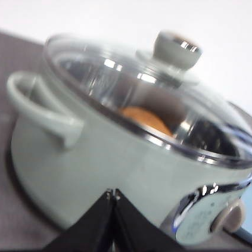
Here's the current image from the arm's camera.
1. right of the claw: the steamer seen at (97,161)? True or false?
false
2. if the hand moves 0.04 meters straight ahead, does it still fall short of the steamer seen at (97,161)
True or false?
true
